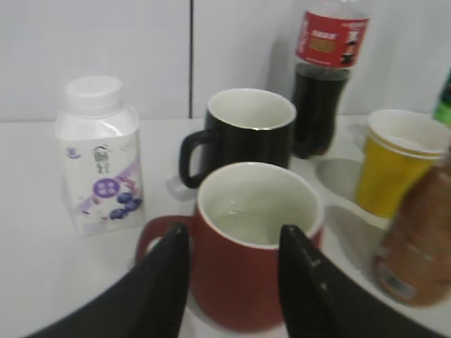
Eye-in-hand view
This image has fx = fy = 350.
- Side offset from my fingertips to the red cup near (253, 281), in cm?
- right: 1.2 cm
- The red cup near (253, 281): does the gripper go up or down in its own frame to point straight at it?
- down
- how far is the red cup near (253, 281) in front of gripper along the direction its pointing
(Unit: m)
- approximately 0.049 m
